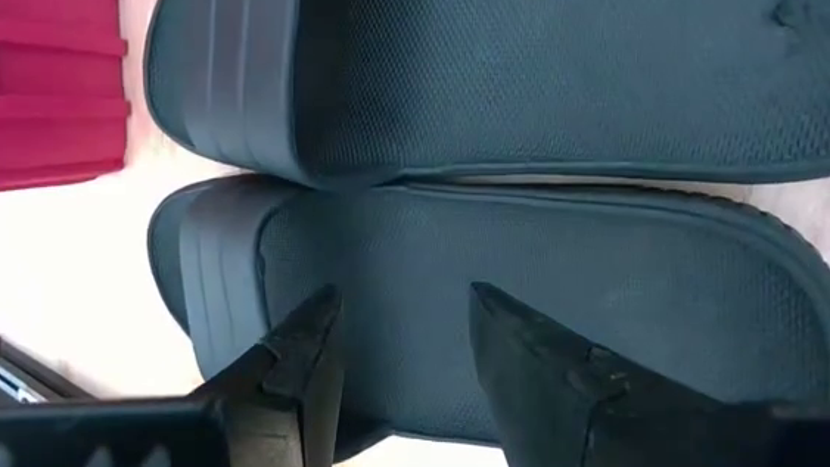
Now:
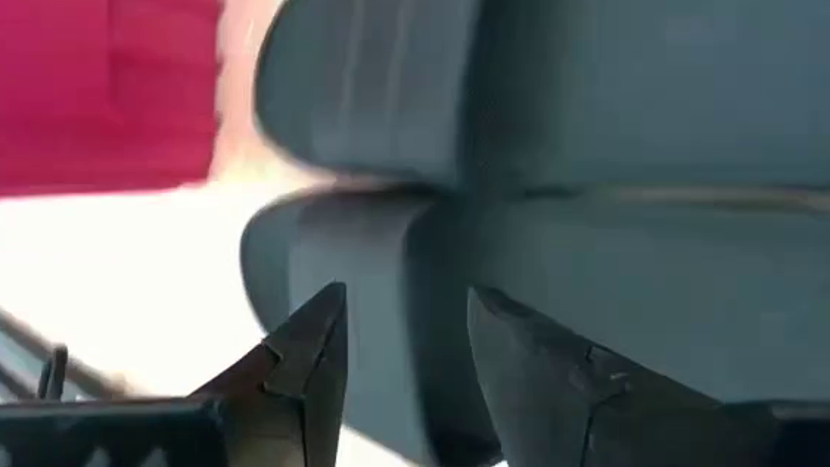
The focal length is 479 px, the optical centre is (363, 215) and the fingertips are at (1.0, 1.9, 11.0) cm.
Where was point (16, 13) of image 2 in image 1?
out of view
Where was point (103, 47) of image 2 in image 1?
out of view
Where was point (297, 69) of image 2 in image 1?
[174, 58]
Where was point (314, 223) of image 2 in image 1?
[201, 211]
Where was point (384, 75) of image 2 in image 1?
[234, 66]
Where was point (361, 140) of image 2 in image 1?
[222, 132]
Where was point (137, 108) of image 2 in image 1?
[34, 100]
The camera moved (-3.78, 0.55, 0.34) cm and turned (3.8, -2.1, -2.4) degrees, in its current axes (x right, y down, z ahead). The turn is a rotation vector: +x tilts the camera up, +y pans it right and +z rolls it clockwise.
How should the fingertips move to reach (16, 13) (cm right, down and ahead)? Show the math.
In image 1: out of view, so can't triangulate
Depth ≈ 18.6 cm
Right of the camera ≈ -13.7 cm
Down from the camera ≈ -8.0 cm
Offset = (right, down, depth) − fingertips = (-13.7, -8.0, 18.6) − (1.0, 1.9, 11.0) = (-14.7, -9.9, 7.6) cm
Would the fingertips close on that exact spot? no
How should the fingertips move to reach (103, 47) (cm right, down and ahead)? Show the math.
In image 1: out of view, so can't triangulate
Depth ≈ 21.6 cm
Right of the camera = (x − centre x) × depth / focal length = (103 − 363) × 21.6 / 479 = -11.7 cm
Down from the camera = (y − centre y) × depth / focal length = (47 − 215) × 21.6 / 479 = -7.6 cm
Offset = (right, down, depth) − fingertips = (-11.7, -7.6, 21.6) − (1.0, 1.9, 11.0) = (-12.7, -9.5, 10.6) cm
Would the fingertips close on that exact spot? no
